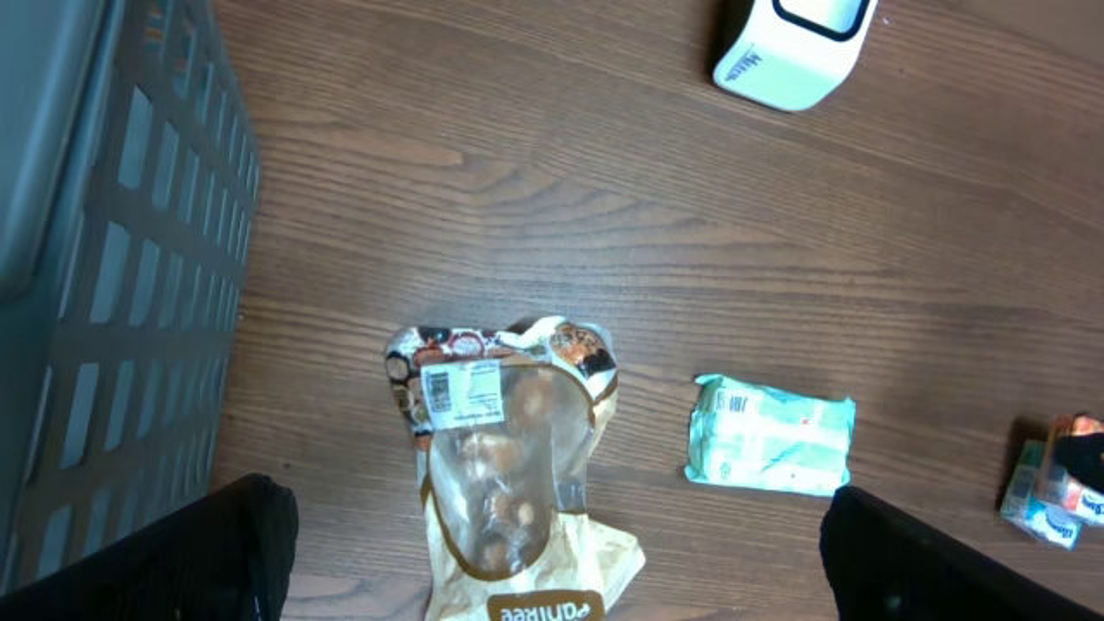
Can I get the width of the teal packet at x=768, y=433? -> Best guess: 7.0 centimetres.
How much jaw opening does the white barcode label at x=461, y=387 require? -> About 4.7 centimetres across.
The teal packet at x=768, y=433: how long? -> 11.8 centimetres or so.
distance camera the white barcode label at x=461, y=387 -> The camera is 34.0 centimetres from the white barcode label at x=461, y=387.
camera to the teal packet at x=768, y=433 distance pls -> Its depth is about 39.5 centimetres.
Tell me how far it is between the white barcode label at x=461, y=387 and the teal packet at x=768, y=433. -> Straight line: 21.9 centimetres.
